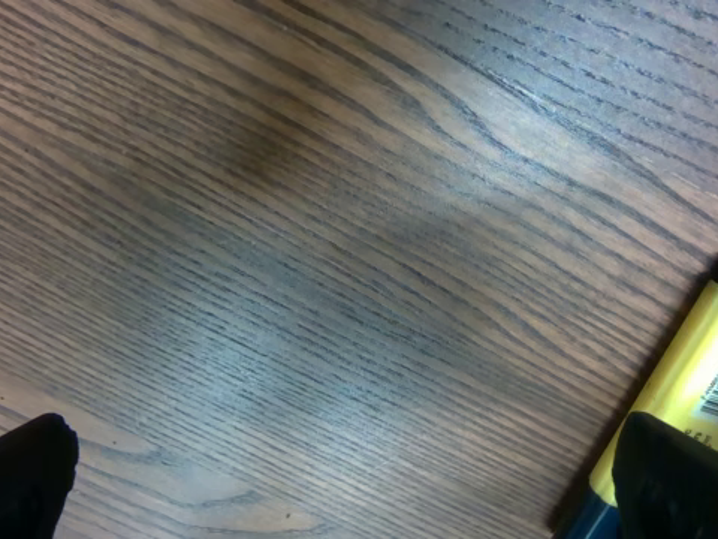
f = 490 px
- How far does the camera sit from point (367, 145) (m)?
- 0.140 meters.
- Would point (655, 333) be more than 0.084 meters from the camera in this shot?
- Yes.
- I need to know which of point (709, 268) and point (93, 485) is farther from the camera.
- Point (93, 485).
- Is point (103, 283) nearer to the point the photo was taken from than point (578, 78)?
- No.
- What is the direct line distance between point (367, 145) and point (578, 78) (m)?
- 0.059 meters.
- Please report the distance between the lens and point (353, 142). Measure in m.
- 0.140 meters.
